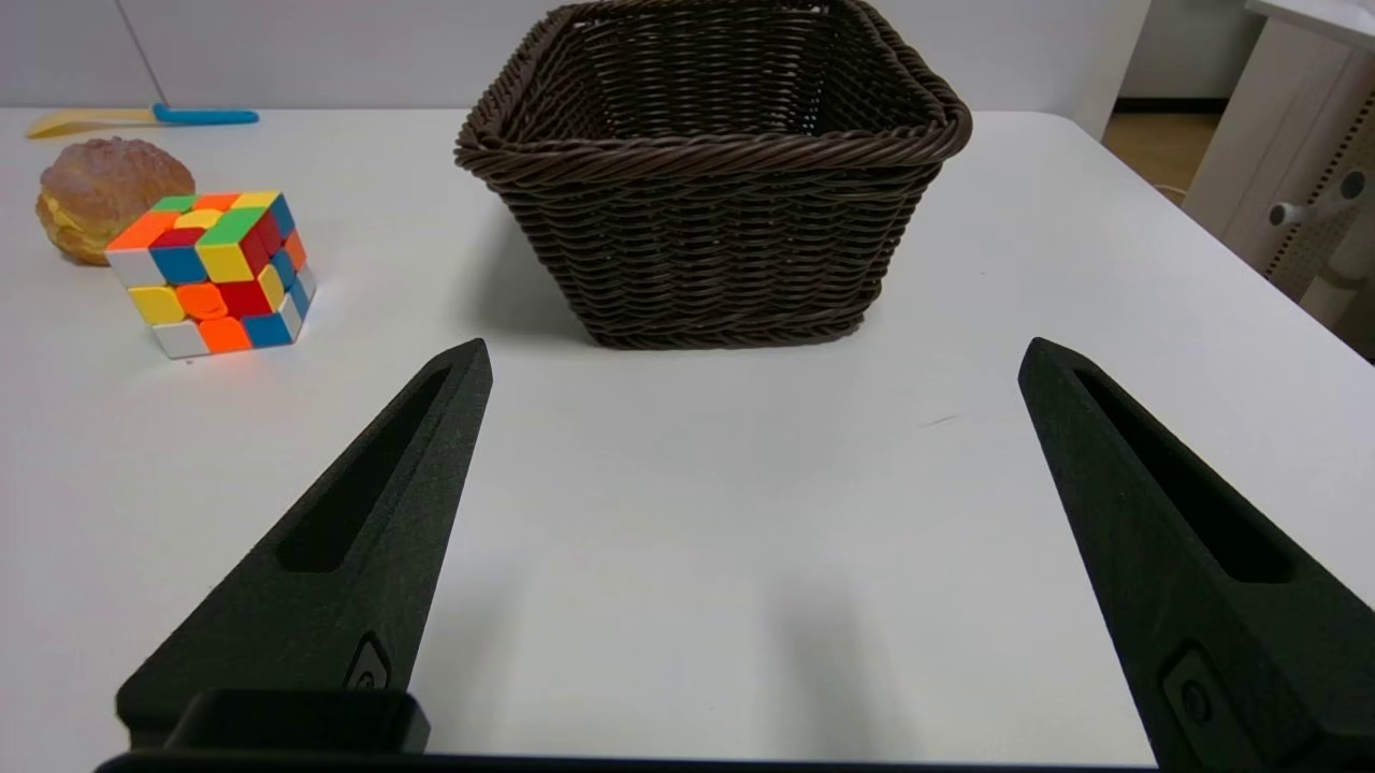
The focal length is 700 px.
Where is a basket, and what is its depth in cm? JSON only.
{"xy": [680, 213], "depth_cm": 26.6}
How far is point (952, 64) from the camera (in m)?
0.593
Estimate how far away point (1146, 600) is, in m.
0.088
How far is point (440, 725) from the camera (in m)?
0.193
